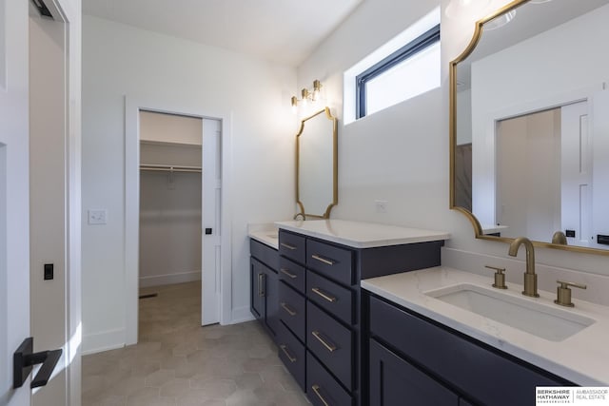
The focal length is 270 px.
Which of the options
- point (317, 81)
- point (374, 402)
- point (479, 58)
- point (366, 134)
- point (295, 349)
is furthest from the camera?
point (317, 81)

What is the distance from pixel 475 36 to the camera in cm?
132

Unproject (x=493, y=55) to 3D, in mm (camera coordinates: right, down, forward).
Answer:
(875, -683, 1262)

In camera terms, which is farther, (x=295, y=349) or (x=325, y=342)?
(x=295, y=349)

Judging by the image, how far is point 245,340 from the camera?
2.38 meters

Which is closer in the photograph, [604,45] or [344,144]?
[604,45]

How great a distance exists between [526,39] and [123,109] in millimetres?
2730

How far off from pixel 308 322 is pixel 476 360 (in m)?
0.98

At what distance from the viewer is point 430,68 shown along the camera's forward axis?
1.74m

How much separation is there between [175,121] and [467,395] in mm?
4046

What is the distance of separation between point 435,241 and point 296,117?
210cm

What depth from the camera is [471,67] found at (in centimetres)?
136

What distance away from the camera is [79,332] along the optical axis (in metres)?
1.25

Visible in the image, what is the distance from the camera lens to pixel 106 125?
7.41 feet

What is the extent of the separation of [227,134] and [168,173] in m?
1.62

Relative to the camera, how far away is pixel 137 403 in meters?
1.63

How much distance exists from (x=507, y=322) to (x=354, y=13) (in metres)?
2.28

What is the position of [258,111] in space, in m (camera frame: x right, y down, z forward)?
(-0.48, -0.95, 2.83)

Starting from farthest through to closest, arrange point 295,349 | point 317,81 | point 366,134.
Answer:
1. point 317,81
2. point 366,134
3. point 295,349

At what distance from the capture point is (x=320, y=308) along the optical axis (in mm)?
1461

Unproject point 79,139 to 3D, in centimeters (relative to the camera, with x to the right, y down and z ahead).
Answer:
(-103, -29, 124)

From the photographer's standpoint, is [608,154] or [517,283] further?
[517,283]

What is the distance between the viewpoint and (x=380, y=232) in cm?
151
